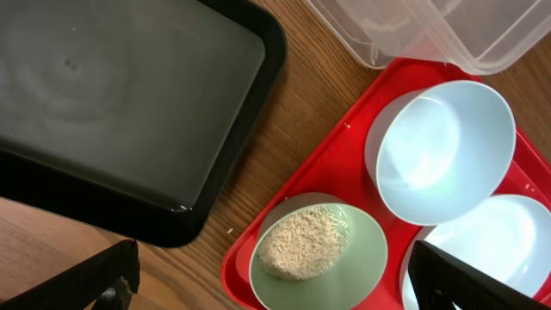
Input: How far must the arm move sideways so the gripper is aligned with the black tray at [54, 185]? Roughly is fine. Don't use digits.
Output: left one hundred seventy-one millimetres
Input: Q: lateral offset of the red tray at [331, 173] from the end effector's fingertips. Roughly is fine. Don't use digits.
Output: right fifty-two millimetres
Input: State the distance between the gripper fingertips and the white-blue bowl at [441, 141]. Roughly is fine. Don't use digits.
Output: two hundred thirty-four millimetres
